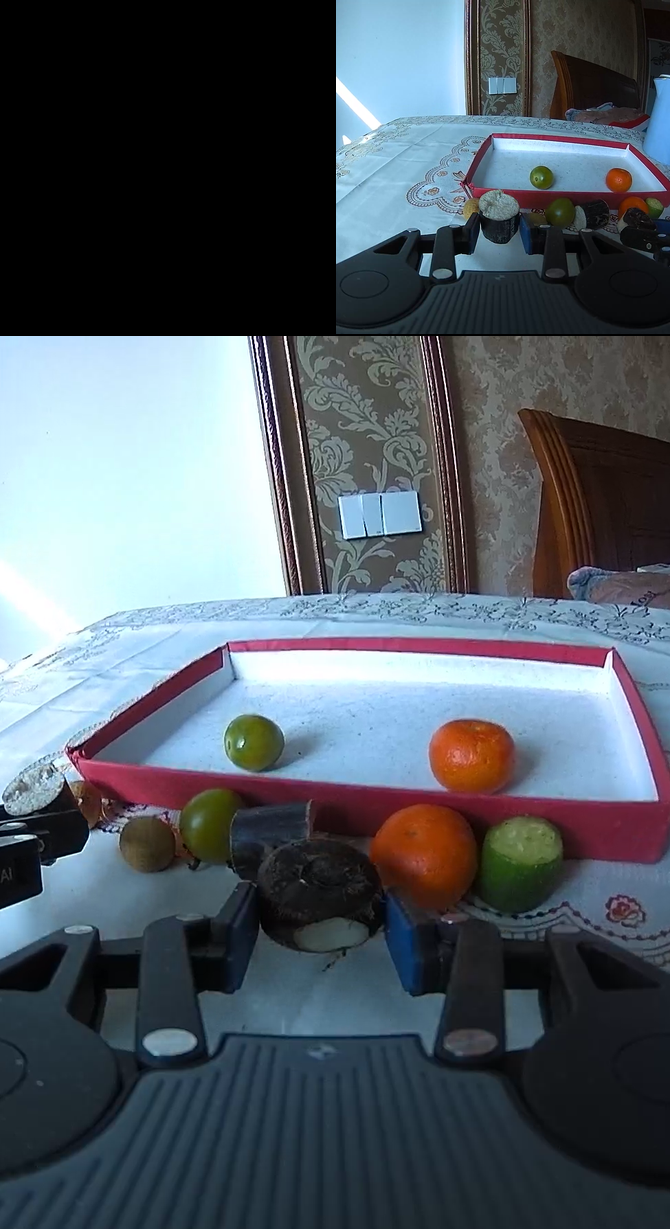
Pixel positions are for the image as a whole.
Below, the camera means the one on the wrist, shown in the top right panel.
Operator: In three-dimensional space, how far apart are the wooden headboard at (591, 87) and pixel (636, 228), in centimetres?
Robot: They're about 149.9 centimeters apart.
Operator: Q: distance between the red tray at (553, 197) and pixel (440, 48), in centimetres?
Robot: I get 88.4 centimeters.
Operator: Tell me which of pixel (636, 228) and pixel (565, 50) sits nearer to the lens.
Robot: Pixel (636, 228) is closer.
